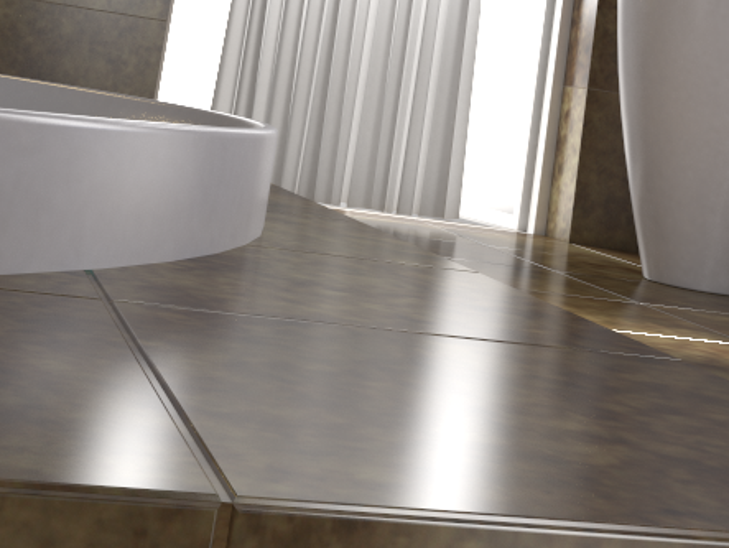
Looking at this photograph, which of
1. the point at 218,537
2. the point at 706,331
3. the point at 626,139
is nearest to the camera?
the point at 218,537

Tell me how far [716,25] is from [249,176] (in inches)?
64.9

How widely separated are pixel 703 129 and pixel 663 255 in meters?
0.25

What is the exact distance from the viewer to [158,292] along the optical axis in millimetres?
816

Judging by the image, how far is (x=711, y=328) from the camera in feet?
7.05

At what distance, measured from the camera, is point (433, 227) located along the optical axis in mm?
3229

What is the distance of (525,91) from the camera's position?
3.59 m

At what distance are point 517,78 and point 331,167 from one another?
72 centimetres

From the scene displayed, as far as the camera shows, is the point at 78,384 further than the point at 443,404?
No

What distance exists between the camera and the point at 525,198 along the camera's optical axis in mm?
3556

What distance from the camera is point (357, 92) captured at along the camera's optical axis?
125 inches

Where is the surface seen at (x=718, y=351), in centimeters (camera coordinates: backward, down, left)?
(-191, 9, -45)

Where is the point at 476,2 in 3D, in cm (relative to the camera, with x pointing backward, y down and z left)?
(-322, -60, -26)

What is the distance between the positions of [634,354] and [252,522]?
45cm

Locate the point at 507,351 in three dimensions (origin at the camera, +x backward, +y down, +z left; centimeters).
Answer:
(-80, 4, -8)

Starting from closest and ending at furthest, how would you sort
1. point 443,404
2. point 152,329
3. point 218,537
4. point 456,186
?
1. point 218,537
2. point 443,404
3. point 152,329
4. point 456,186

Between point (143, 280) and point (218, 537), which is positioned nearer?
point (218, 537)

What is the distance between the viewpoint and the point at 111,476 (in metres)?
0.45

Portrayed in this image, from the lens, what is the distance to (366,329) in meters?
0.80

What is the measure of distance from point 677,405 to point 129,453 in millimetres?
322

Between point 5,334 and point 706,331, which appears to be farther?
point 706,331

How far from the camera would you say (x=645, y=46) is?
2.62 meters

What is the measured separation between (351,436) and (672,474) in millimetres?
120
